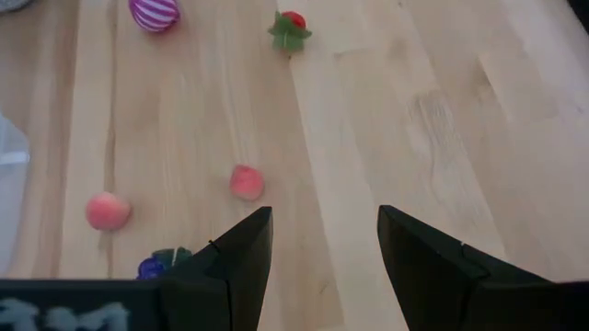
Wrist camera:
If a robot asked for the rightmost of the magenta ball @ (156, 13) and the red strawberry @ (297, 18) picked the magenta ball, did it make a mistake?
yes
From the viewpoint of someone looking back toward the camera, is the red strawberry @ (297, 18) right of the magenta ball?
no
